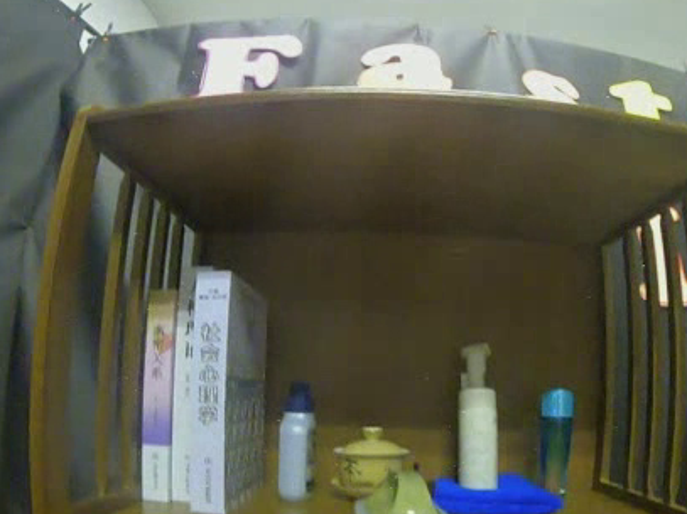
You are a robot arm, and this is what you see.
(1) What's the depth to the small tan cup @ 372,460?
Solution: About 51.1 cm.
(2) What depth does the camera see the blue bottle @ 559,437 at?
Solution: It's roughly 53.3 cm from the lens.
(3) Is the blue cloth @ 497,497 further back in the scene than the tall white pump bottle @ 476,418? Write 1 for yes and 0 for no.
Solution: 0
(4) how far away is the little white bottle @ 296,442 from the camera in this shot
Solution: It's roughly 51.3 cm from the lens.
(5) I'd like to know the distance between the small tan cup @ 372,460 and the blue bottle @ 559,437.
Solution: Somewhere around 20.9 cm.
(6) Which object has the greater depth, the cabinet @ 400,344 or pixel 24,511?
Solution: Pixel 24,511, by depth.
